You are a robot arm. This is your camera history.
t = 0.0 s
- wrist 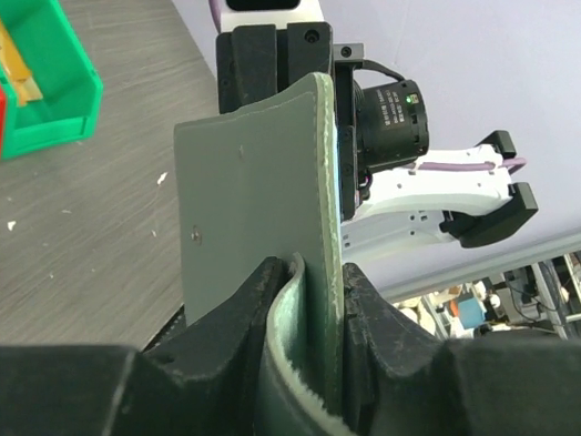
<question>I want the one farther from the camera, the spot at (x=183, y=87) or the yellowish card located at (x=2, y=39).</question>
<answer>the spot at (x=183, y=87)</answer>
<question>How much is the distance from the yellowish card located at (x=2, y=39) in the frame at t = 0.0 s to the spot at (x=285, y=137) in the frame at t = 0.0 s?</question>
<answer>52.0 centimetres</answer>
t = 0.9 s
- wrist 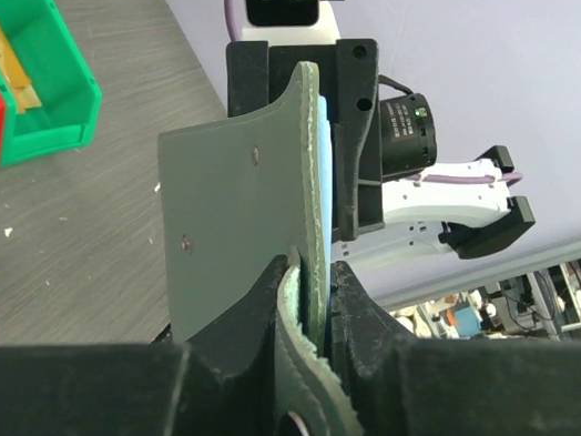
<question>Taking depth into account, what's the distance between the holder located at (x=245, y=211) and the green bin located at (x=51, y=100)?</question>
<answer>47.9 centimetres</answer>
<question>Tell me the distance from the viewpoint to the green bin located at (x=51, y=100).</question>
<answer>55.1 centimetres</answer>
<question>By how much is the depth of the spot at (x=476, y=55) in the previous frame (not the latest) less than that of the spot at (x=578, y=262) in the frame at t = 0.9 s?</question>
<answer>19.9 centimetres</answer>
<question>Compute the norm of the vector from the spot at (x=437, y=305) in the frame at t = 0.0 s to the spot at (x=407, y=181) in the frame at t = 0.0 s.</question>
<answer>125.3 centimetres</answer>
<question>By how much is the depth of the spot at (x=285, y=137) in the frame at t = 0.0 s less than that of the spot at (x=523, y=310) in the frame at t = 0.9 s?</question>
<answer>94.4 centimetres</answer>
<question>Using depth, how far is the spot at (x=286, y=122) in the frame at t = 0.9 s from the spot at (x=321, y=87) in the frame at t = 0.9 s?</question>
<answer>12.1 centimetres</answer>
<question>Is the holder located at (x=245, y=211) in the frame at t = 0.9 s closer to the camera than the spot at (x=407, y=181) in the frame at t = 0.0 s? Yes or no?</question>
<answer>yes</answer>
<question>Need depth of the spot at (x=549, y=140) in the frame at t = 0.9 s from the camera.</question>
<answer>79.7 centimetres</answer>
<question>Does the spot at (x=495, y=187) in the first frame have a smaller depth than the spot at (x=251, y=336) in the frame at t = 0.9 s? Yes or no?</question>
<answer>no</answer>
